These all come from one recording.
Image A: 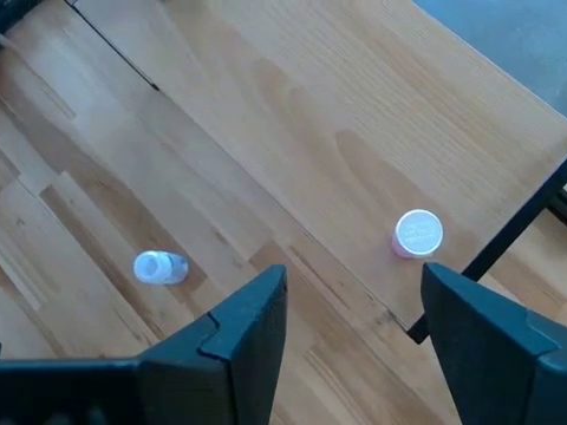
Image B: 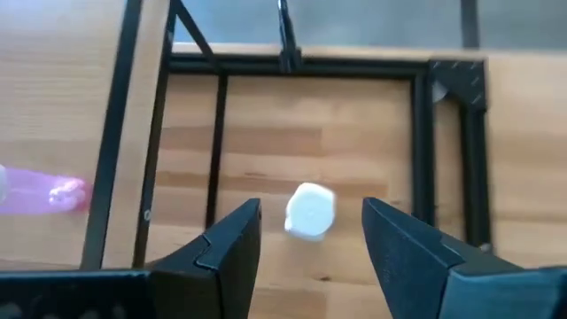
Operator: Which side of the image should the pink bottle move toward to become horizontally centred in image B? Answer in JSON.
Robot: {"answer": "right"}
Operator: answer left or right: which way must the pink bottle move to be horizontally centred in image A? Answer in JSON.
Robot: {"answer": "left"}
